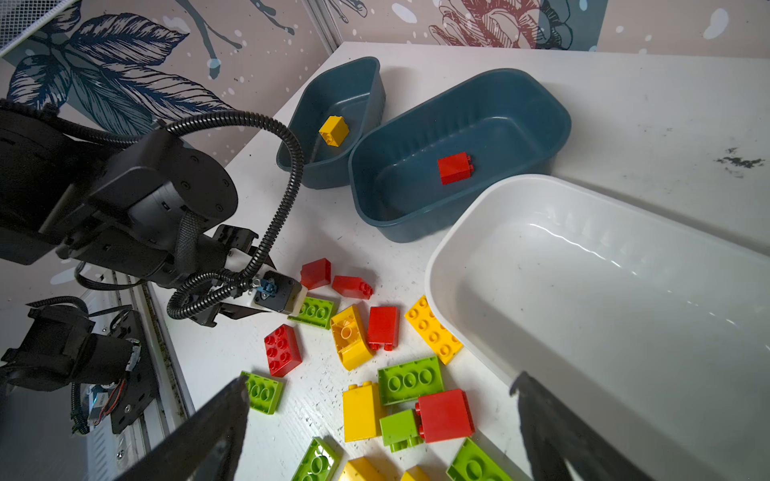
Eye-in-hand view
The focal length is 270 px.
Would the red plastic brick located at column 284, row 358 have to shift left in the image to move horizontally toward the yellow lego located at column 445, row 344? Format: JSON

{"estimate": "no"}

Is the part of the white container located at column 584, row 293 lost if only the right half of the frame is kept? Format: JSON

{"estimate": "no"}

